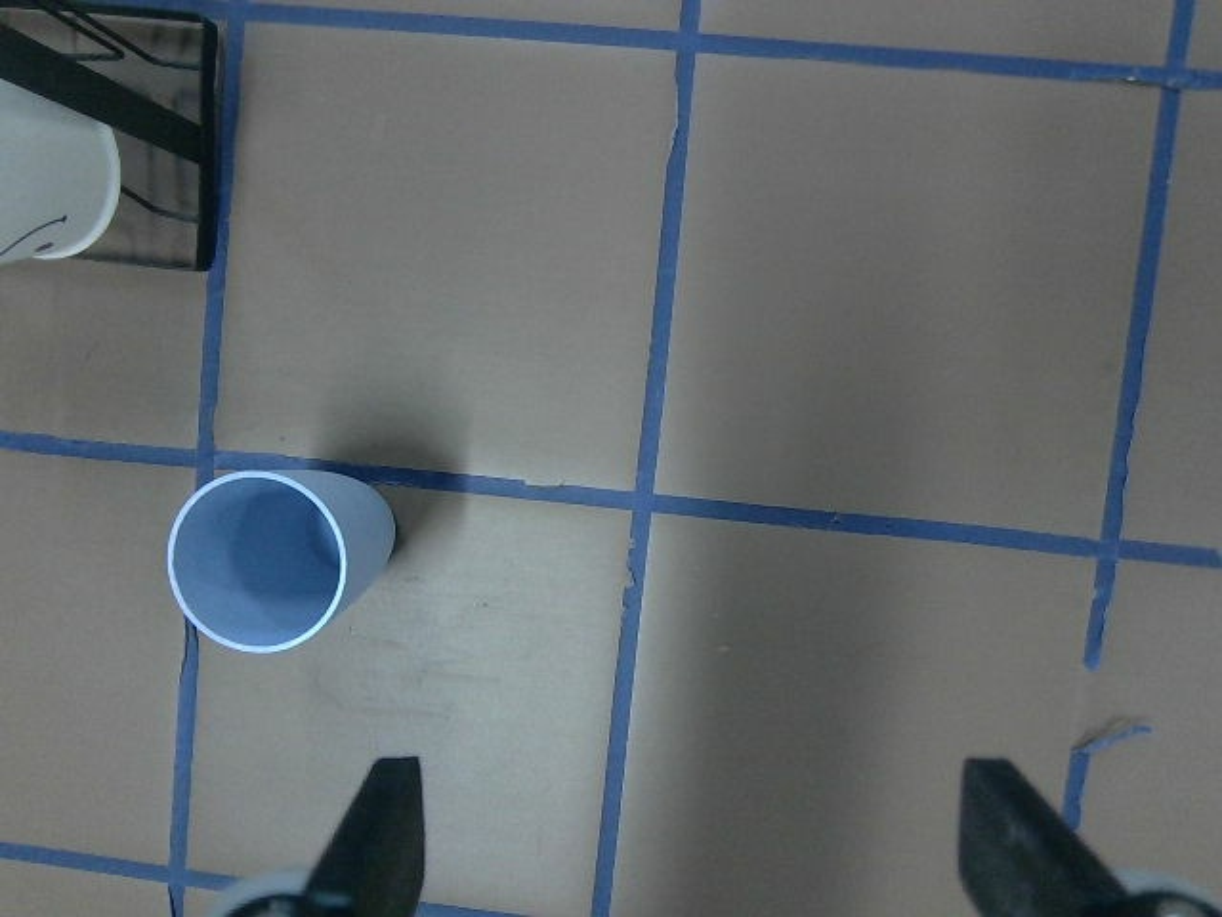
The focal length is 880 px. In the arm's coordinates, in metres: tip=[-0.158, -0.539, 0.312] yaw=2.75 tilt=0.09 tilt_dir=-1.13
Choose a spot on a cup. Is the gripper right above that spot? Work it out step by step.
Cup: at (273, 553)
Where the gripper would land: (678, 542)
Gap right in the picture ≈ -0.207 m
Gap up in the picture ≈ -0.001 m
Picture right, in the arm's axes = (cos(yaw), sin(yaw)) = (cos(2.75), sin(2.75)) = (-0.924, 0.382)
Picture up, in the arm's axes = (-sin(yaw), cos(yaw)) = (-0.382, -0.924)
Move = gap right × picture right + gap up × picture up = -0.207 × (-0.924, 0.382) + (-0.001) × (-0.382, -0.924) = (0.192, -0.078) m
New position = tip + move = (-0.158, -0.539) + (0.192, -0.078) = (0.034, -0.617) m
Length of the move = √(0.192² + (-0.078)²) = 0.207 m
Lined up (within 0.02 m)? 0.207 ≥ 0.02, so no
